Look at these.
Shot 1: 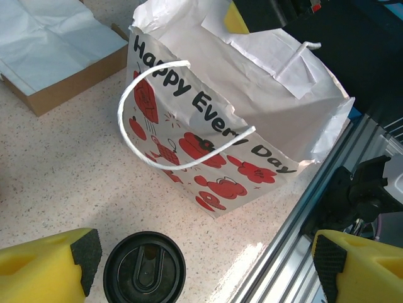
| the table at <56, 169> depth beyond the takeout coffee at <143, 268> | 0.125 m |
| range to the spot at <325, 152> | 0.220 m |
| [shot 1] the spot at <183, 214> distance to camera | 0.416 m |
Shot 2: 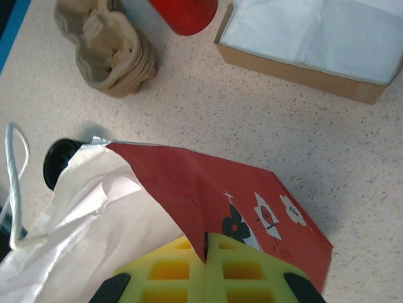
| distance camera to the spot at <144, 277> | 0.061 m |
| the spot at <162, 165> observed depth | 0.085 m |
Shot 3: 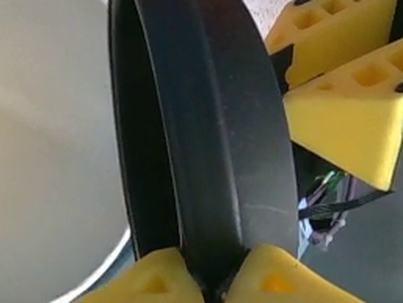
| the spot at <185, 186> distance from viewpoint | 0.084 m |
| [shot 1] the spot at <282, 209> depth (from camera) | 0.472 m |
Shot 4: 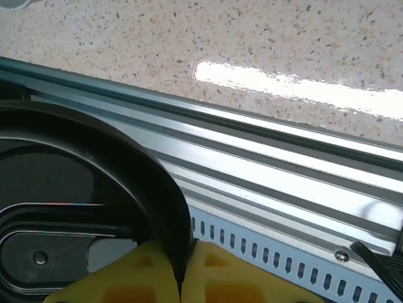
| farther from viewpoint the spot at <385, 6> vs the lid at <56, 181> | the spot at <385, 6> |
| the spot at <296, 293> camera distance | 0.068 m |
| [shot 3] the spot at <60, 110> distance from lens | 0.200 m |
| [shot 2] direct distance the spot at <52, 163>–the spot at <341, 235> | 0.451 m |
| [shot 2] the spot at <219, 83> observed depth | 0.376 m |
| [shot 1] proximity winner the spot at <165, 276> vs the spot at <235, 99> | the spot at <165, 276> |
